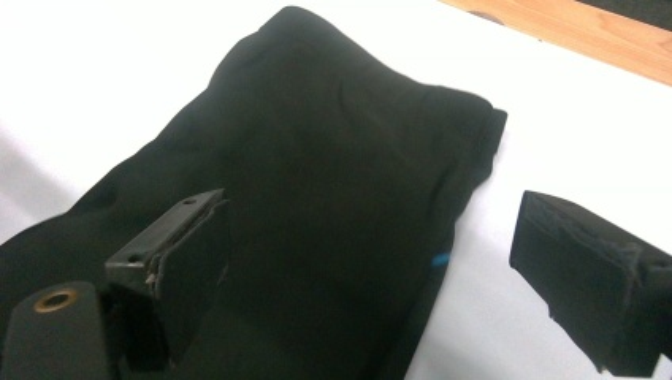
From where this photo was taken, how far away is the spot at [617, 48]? 11.4 inches from the camera.
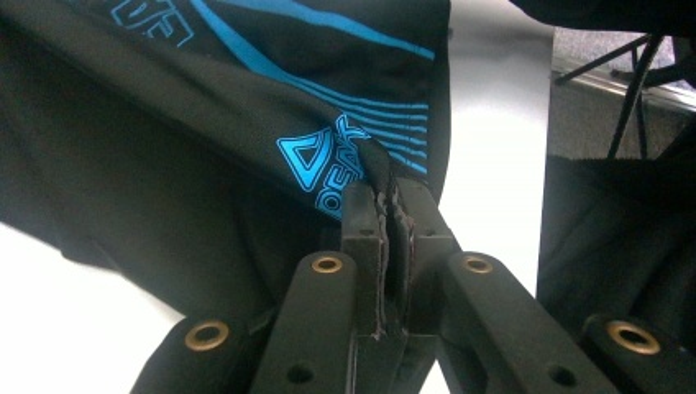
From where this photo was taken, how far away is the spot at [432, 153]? 8.3 inches from the camera.
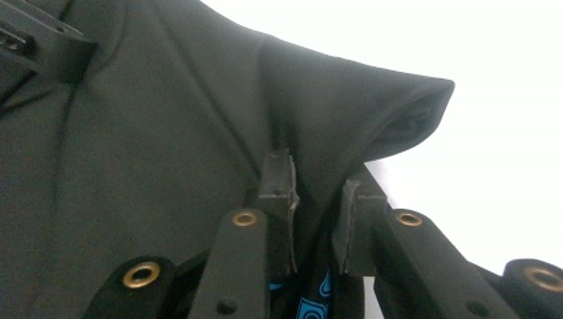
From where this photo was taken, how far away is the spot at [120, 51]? 6.5 inches from the camera.
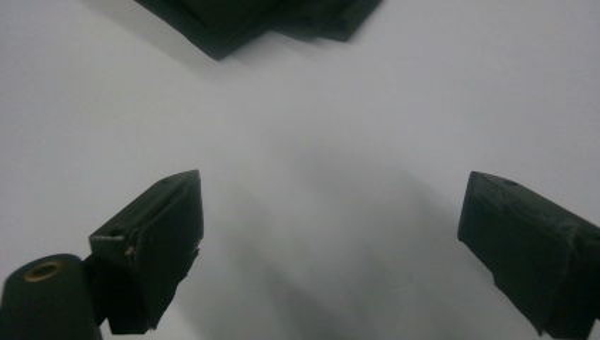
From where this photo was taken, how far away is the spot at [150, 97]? 7.1 inches from the camera.
